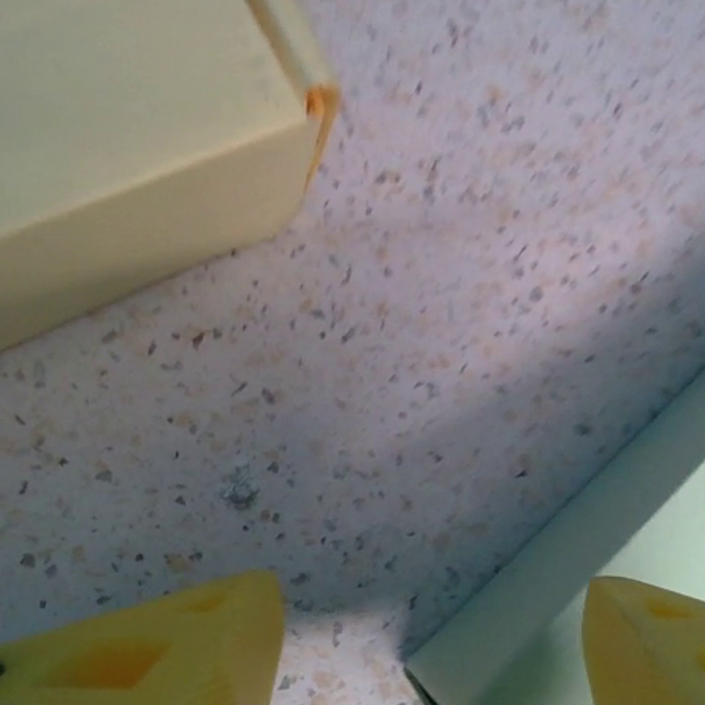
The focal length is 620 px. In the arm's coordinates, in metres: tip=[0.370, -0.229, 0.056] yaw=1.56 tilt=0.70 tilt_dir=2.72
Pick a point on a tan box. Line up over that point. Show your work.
Tan box: at (110, 143)
Spot straight below the gripper: (370, 568)
Error right in the picture ~ -0.050 m
Error up in the picture ~ 0.066 m
Picture right, in the arm's axes = (cos(yaw), sin(yaw)) = (cos(1.56), sin(1.56)) = (0.011, 1.000)
Picture up, in the arm's axes = (-sin(yaw), cos(yaw)) = (-1.000, 0.011)
Move = error right * picture right + error up * picture up = -0.050 * (0.011, 1.000) + 0.066 * (-1.000, 0.011) = (-0.067, -0.049) m
New position = tip + move = (0.370, -0.229) + (-0.067, -0.049) = (0.303, -0.278) m
Length of the move = sqrt((-0.067)**2 + (-0.049)**2) = 0.083 m
Lined up before the move (within 0.02 m)? 0.083 >= 0.02, so no
